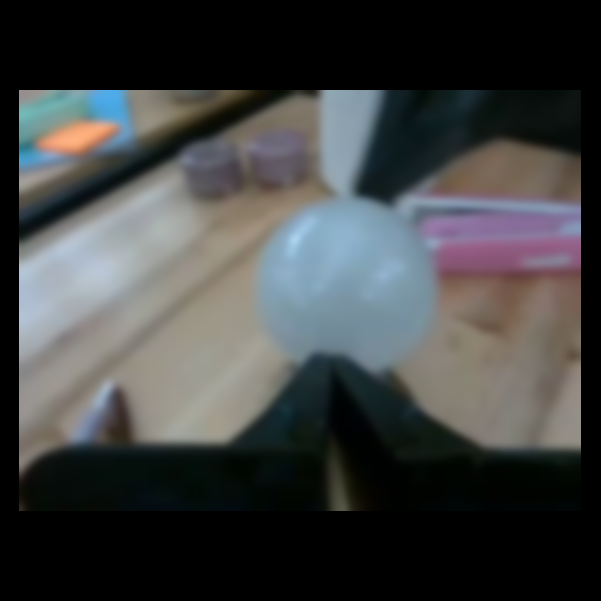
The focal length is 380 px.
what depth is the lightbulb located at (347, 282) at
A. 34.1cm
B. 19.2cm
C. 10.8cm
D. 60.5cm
C
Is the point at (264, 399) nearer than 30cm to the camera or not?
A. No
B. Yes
B
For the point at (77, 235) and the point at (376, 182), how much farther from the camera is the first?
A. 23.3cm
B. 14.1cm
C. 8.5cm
A
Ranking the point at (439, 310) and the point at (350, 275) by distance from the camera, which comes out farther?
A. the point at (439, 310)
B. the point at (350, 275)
A
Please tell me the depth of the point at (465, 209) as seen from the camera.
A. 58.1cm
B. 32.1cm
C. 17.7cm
B
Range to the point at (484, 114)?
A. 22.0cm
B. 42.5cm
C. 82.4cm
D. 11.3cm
D
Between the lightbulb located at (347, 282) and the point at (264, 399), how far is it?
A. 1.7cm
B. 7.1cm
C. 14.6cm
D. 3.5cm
C
